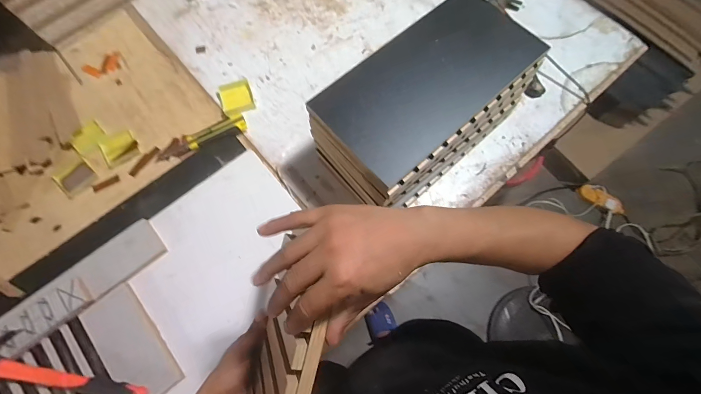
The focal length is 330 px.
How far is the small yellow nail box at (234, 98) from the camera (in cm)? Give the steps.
Endpoints: (231, 82), (241, 114)
True span ≈ 6.9 cm
Span in pixels = √((241 - 231)² + (114 - 82)²) = 34 px
Depth = focal length × true span / span in pixels = 330 × 6.9 / 34 = 67.0 cm
